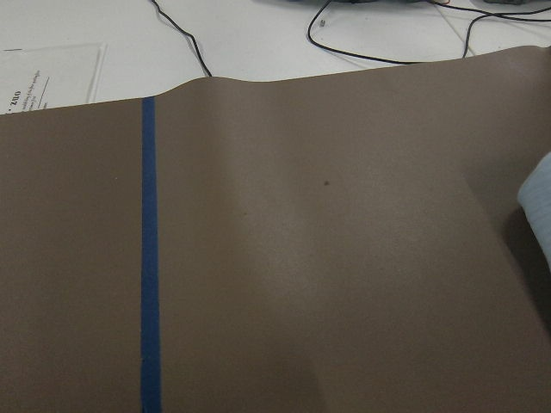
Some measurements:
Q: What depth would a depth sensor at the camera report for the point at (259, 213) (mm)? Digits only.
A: 264
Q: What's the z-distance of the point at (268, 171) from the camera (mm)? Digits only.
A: 285
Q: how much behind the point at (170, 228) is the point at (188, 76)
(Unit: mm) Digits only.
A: 258
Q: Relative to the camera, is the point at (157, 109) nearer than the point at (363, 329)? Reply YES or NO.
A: NO
